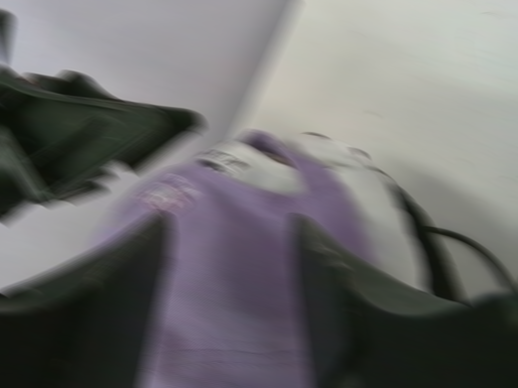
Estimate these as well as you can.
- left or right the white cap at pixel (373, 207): right
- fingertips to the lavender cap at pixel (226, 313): 0.039 meters
